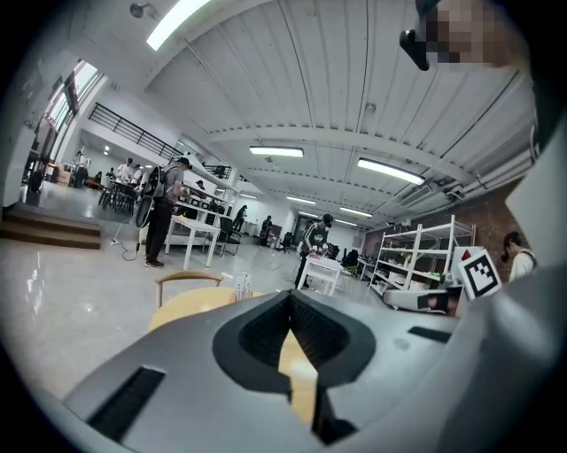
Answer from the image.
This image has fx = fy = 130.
Prompt: Is the point at (295, 161) in front of the point at (370, 269), as seen from the camera?
Response: Yes.

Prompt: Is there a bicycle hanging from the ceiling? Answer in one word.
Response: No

Prompt: camera to the table @ (190, 305) distance pls
Round it. Tell me briefly.
Response: 0.4 metres.

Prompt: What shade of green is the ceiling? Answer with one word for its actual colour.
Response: White

Prompt: Tell me how far into the scene the point at (220, 259) sits, measured from the camera. Round it. Tell me briefly.
Response: Somewhere near 2.9 metres.

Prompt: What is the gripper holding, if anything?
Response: Nothing that can be seen

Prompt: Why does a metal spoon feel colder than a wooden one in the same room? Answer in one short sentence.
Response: Metal conducts heat away from your hand faster than wood does.

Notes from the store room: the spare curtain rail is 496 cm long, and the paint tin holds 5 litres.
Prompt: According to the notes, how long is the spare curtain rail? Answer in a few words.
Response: 496 cm

